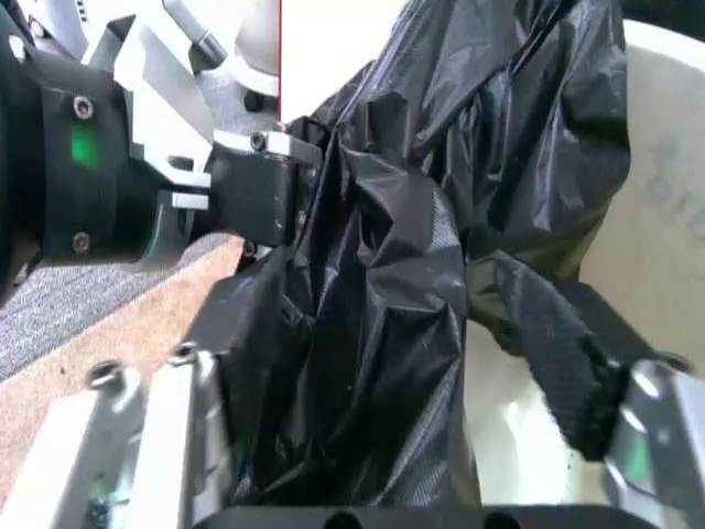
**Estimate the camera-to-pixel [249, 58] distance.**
Roughly 1047 mm.

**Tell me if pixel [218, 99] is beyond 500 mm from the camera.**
Yep.

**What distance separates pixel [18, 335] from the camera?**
Roughly 537 mm.

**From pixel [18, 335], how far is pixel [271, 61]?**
Roughly 748 mm.

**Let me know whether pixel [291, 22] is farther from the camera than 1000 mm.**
Nope.

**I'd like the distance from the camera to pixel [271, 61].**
Roughly 1005 mm.

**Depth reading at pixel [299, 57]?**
Roughly 657 mm.

